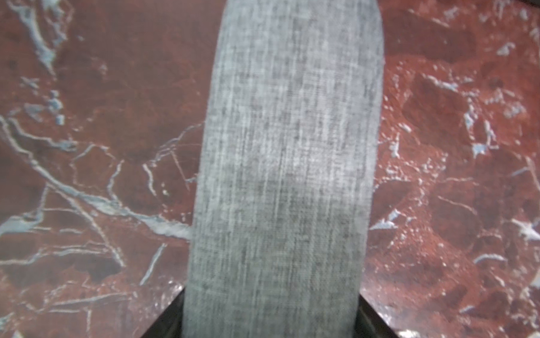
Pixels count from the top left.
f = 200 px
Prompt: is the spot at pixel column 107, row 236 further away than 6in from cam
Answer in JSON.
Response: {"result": false}

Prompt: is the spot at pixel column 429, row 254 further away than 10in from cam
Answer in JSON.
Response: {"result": false}

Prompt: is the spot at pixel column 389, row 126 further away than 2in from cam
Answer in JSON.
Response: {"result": true}

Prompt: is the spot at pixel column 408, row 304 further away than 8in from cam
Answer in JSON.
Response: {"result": false}

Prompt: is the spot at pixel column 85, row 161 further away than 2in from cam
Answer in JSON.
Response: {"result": true}

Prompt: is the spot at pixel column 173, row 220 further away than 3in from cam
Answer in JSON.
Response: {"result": true}

